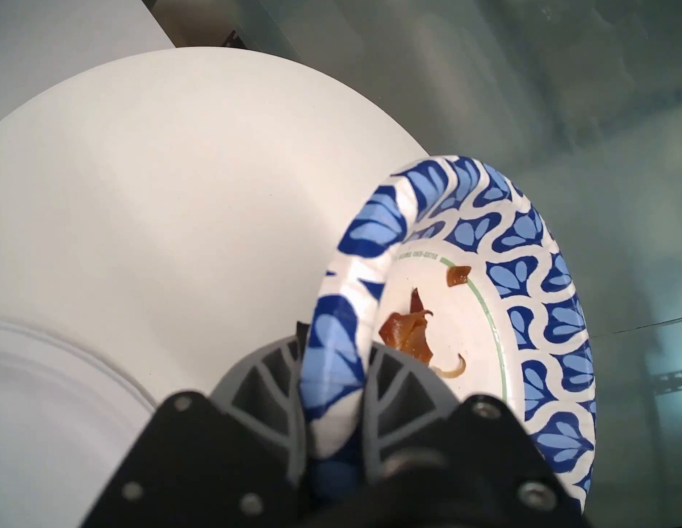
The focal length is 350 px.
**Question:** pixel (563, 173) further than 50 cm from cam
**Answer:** Yes

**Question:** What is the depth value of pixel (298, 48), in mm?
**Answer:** Approximately 752 mm

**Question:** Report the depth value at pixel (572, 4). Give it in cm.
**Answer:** Approximately 48.1 cm

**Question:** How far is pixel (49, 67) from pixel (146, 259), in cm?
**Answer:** Approximately 47.4 cm

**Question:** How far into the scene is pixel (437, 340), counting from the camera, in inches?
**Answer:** Approximately 7.4 in

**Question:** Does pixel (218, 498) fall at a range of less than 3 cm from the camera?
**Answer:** No

